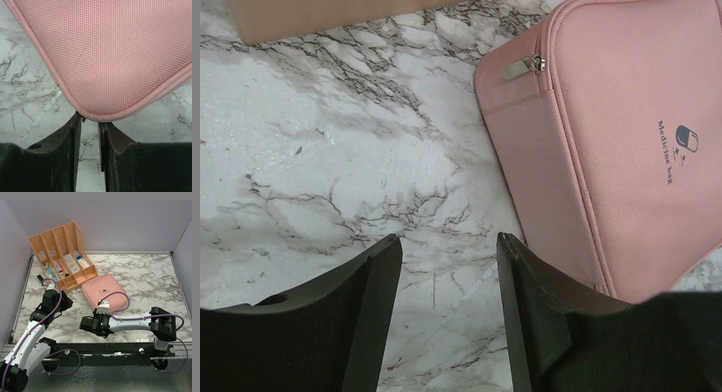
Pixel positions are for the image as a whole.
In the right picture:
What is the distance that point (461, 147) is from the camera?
0.284 m

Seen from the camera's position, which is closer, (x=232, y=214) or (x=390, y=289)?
(x=390, y=289)

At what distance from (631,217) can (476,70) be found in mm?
176

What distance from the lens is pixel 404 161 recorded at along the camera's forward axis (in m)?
0.261

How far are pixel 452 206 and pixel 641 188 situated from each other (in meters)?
0.152

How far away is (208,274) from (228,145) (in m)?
0.084

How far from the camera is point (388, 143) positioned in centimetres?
25.4

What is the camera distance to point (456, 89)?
279 millimetres

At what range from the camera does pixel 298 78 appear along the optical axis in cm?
22.2

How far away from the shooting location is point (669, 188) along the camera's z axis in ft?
0.851

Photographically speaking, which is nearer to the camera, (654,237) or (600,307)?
(600,307)

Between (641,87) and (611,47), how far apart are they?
1.58 inches

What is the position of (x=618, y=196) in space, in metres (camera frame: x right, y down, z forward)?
(0.113, -0.003, 0.235)

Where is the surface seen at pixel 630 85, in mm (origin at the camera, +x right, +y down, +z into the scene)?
(123, -84, 233)

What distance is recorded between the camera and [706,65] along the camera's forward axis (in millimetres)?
280

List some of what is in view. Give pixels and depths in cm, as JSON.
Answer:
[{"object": "lid", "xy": [677, 151], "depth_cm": 26.0}, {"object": "kit", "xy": [608, 162], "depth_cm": 22.9}]

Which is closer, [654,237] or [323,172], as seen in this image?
[323,172]

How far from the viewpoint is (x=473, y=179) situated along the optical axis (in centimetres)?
29.2
